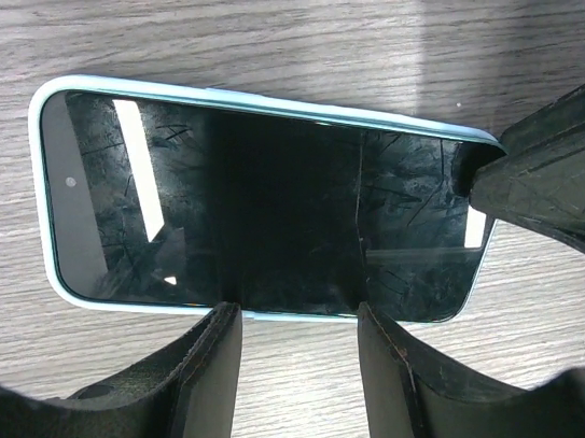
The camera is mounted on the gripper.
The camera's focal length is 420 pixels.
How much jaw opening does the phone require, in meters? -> 0.08
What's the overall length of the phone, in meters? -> 0.16
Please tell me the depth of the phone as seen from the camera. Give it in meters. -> 0.14
